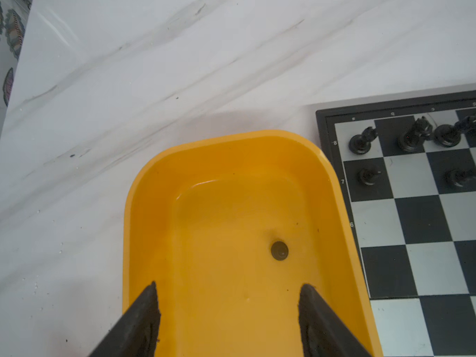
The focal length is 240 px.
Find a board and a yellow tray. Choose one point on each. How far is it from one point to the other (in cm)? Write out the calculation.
Board: at (463, 252), depth ~ 18.5 cm
Yellow tray: at (130, 215), depth ~ 18.0 cm
Offset across the image ~ 26.3 cm
Depth offset = 18.5 - 18.0 = 0.5 cm
Total distance = sqrt(offset across the image**2 + depth offset**2) = sqrt(26.3**2 + 0.5**2) = 26.3 cm
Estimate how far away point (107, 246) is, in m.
0.245
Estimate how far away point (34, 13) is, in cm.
35.9
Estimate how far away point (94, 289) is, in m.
0.235
